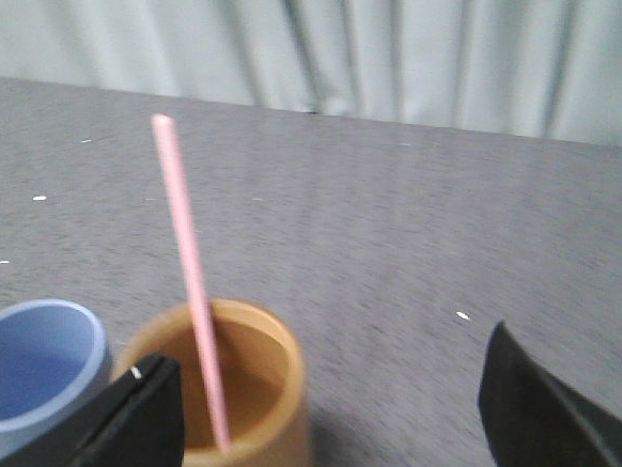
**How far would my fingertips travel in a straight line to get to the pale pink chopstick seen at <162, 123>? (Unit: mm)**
Measured from the fingertips, the pale pink chopstick seen at <162, 123> is 170 millimeters away.

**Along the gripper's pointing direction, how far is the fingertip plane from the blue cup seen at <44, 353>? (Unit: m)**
The approach depth from the fingertips to the blue cup seen at <44, 353> is about 0.171 meters.

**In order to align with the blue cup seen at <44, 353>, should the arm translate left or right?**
Aligning the TCP with the blue cup seen at <44, 353> requires a shift to the left.

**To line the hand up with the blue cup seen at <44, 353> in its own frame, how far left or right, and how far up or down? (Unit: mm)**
To center the blue cup seen at <44, 353> on the tool axis, the gripper moves 165 millimeters left and 99 millimeters down.

